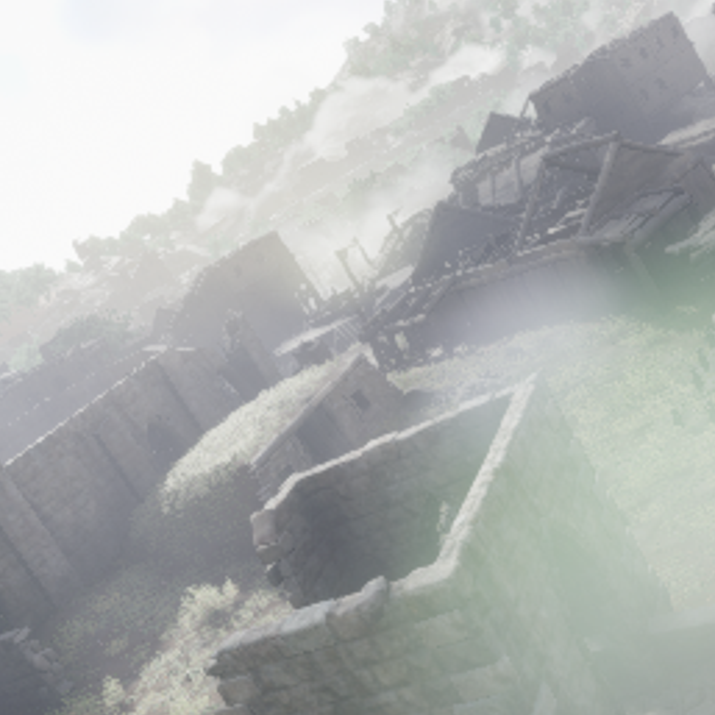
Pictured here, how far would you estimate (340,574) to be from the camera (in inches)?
725

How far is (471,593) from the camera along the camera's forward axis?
36.9 feet

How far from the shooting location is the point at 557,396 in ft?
102

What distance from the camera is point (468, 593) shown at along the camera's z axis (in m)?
11.1

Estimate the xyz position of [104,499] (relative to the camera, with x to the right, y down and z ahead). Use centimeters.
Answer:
(-909, 505, 3383)

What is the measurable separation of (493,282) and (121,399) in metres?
17.5

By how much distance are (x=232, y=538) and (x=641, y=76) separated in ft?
168

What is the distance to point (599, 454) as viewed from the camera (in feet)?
86.0

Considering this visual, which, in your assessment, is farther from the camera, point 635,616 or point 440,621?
point 635,616

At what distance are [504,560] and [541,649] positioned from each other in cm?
125

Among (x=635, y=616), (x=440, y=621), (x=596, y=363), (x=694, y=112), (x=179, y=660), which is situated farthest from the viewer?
(x=694, y=112)

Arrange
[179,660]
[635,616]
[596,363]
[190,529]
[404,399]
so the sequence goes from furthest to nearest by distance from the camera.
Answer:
[404,399] → [596,363] → [190,529] → [179,660] → [635,616]

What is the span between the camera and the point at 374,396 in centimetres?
3445

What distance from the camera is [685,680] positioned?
15.0 meters

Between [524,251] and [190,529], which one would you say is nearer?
[190,529]

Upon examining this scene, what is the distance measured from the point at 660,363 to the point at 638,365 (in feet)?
2.61

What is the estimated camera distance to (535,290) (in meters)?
39.8

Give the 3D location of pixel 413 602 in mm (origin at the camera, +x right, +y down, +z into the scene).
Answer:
(732, 2988, 11248)

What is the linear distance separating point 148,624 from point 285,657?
16274 mm

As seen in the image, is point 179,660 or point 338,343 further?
point 338,343

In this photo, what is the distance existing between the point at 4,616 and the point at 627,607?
22.1 meters

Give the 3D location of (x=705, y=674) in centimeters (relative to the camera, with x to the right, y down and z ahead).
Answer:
(583, 524, 1485)

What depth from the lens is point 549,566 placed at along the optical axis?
13.3 metres
